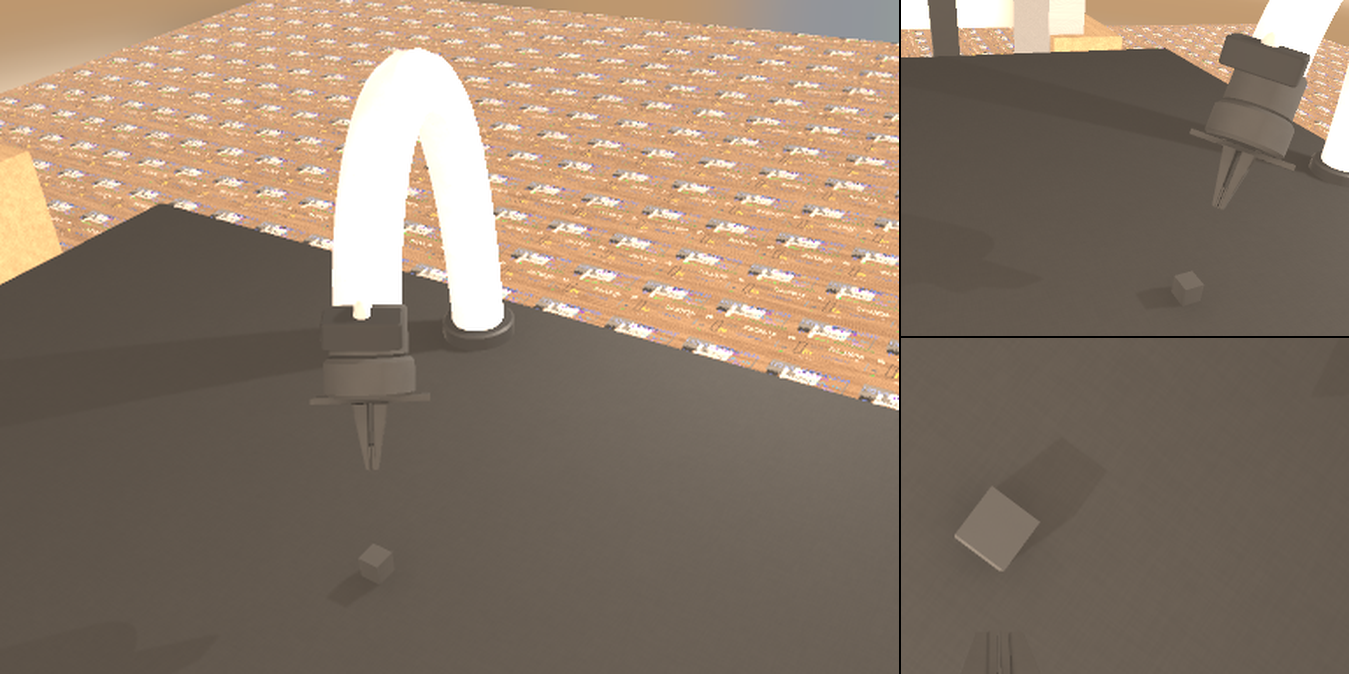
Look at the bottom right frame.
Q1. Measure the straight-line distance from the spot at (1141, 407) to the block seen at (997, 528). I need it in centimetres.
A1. The segment joining the spot at (1141, 407) and the block seen at (997, 528) has a length of 8.4 cm.

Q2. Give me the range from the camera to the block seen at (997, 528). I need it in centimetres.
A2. The distance from the camera to the block seen at (997, 528) is 21.4 cm.

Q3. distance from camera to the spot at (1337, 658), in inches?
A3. The spot at (1337, 658) sits 10.6 in from the camera.

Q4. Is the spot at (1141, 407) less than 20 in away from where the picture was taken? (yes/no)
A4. Yes.

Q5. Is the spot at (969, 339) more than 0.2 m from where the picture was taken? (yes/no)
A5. Yes.

